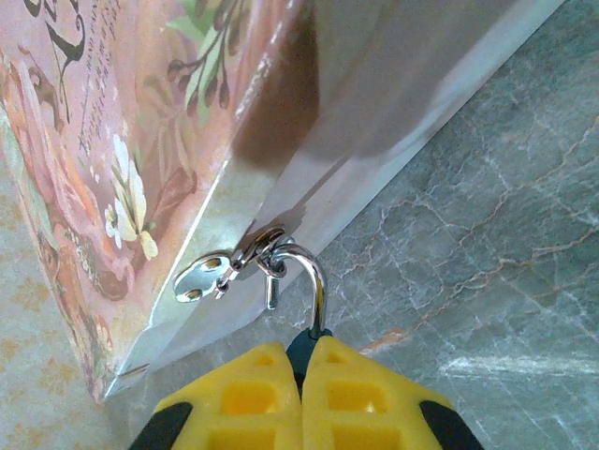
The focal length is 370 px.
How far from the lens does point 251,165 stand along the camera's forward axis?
66mm

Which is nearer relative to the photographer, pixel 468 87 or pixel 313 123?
pixel 313 123

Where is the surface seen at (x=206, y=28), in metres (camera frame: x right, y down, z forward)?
(-0.015, -0.031, 0.057)

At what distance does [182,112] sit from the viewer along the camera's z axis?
67mm

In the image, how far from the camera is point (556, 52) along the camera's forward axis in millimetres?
94

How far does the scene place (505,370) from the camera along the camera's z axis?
120mm

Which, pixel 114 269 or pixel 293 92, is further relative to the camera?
pixel 114 269

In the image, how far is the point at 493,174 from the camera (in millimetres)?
110

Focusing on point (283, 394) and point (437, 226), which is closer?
point (283, 394)

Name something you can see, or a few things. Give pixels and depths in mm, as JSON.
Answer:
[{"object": "hasp", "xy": [211, 275], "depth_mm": 92}, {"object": "shackle", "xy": [316, 277], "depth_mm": 97}]

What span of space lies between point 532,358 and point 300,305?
102 mm

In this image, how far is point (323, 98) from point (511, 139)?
7.1 cm

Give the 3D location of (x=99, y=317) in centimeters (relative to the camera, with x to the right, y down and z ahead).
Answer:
(-7.3, 3.4, 12.9)

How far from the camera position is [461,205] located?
0.119 metres

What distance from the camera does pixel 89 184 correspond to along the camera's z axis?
0.110 m

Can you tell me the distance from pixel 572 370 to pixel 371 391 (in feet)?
0.249

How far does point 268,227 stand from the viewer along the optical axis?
0.309 ft

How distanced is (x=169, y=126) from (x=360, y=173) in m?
0.055
